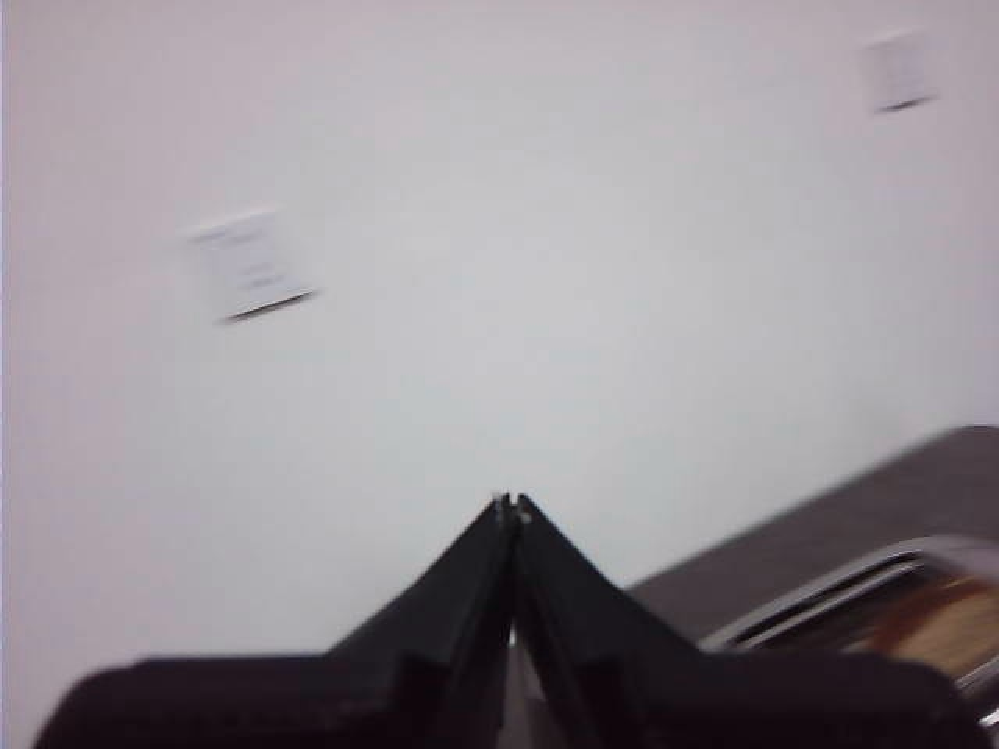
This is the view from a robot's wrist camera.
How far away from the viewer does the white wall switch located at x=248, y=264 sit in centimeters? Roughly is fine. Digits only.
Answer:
74
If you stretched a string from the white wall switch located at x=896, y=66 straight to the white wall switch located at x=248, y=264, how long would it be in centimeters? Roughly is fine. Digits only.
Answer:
88
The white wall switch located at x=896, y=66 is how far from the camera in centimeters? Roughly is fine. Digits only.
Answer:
97
